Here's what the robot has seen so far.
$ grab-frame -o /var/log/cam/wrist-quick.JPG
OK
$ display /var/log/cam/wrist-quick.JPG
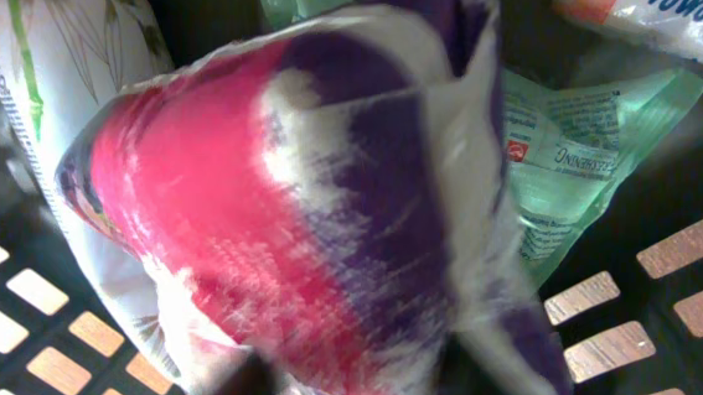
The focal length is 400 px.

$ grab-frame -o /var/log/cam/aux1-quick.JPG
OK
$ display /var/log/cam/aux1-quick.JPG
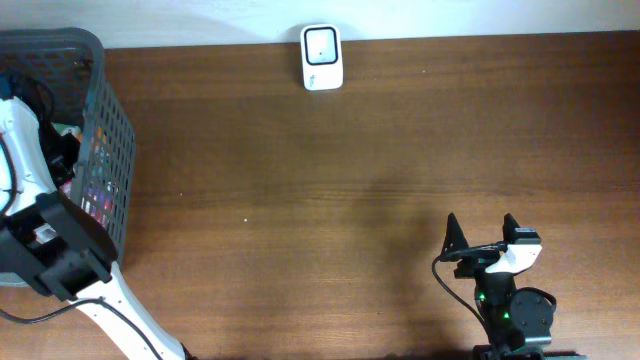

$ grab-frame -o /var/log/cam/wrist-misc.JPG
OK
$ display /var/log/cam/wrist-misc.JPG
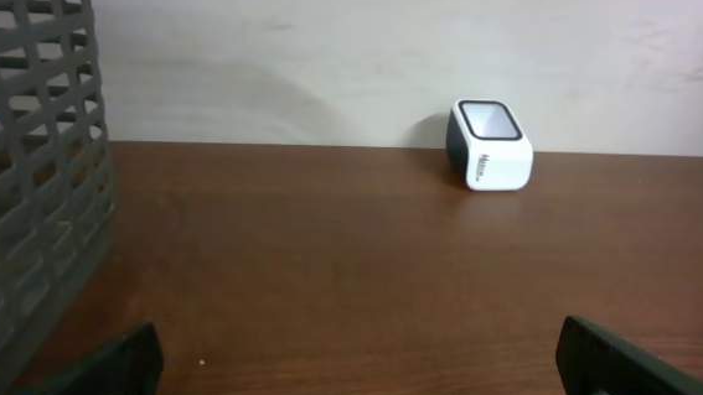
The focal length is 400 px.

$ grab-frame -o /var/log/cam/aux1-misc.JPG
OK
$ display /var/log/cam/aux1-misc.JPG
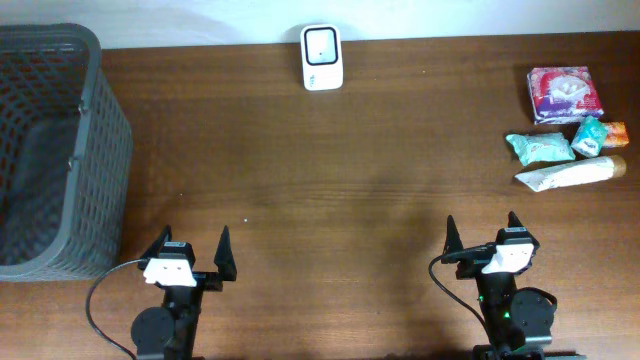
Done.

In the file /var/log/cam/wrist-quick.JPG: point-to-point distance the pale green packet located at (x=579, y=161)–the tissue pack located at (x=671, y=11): 4 cm
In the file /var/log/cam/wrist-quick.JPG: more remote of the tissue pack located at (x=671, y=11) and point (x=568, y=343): point (x=568, y=343)
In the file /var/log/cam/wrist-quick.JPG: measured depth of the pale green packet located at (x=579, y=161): 10 cm
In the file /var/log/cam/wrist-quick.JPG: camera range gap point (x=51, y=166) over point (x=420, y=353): 6 cm
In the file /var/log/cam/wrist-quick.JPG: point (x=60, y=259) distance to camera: 21 cm
